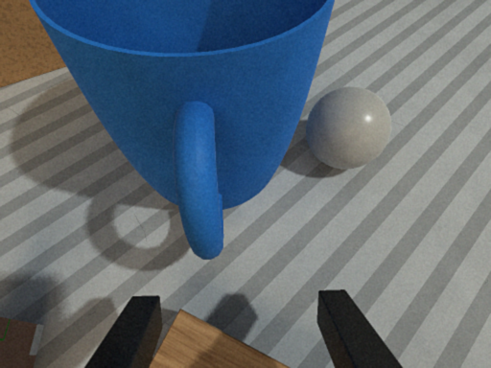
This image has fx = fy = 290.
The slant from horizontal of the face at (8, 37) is 90 deg.
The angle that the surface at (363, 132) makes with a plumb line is 42 deg.
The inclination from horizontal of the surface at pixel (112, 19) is 88 deg.
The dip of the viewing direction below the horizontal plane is 59 deg.
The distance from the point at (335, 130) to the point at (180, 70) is 83 mm.
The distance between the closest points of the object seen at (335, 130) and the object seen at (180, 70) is 8 mm.
